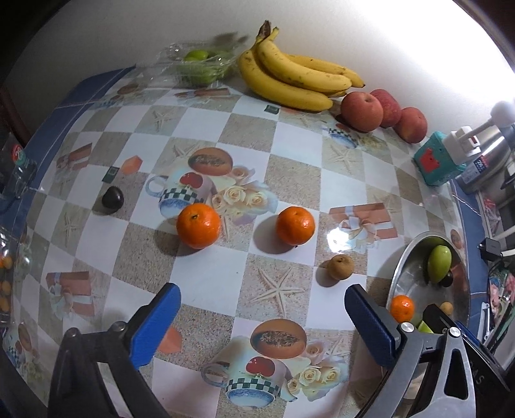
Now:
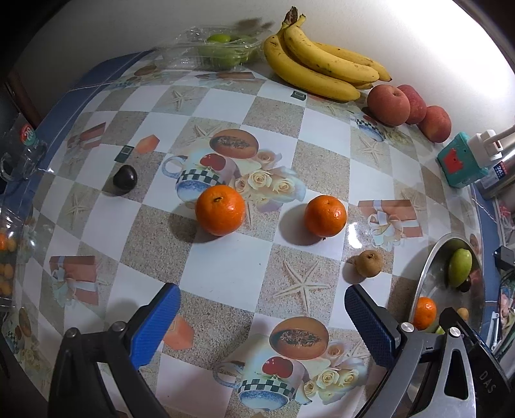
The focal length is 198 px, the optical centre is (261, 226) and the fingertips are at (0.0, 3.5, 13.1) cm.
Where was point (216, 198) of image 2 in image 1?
[193, 215]
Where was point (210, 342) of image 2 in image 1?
[196, 345]
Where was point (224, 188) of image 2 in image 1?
[201, 206]
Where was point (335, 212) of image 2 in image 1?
[303, 222]
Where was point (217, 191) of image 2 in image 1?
[194, 209]
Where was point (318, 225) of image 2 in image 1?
[287, 235]
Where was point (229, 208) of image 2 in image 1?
[206, 224]
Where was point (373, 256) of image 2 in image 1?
[343, 260]
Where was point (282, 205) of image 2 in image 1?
[255, 218]
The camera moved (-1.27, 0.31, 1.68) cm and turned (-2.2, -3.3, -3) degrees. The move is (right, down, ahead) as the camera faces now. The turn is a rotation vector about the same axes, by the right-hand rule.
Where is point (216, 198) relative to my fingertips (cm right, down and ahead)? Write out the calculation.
Same point in image 1: (193, 215)
Lens distortion: too large to triangulate
Estimated depth ≈ 14.1 cm
Right of the camera = (x - centre x) * depth / focal length = (216 - 261) * 14.1 / 198 = -3.2 cm
Down from the camera = (y - centre y) * depth / focal length = (198 - 226) * 14.1 / 198 = -2.0 cm
Offset = (right, down, depth) - fingertips = (-3.2, -2.0, 14.1) - (0.0, 3.5, 13.1) = (-3.2, -5.5, 1.0) cm
Would the fingertips close on that exact spot? no
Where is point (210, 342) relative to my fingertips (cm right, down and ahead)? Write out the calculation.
Same point in image 1: (196, 345)
Lens distortion: too large to triangulate
Estimated depth ≈ 13.8 cm
Right of the camera ≈ -4.2 cm
Down from the camera ≈ 9.5 cm
Offset = (right, down, depth) - fingertips = (-4.2, 9.5, 13.8) - (0.0, 3.5, 13.1) = (-4.2, 6.0, 0.7) cm
Would the fingertips close on that exact spot? no
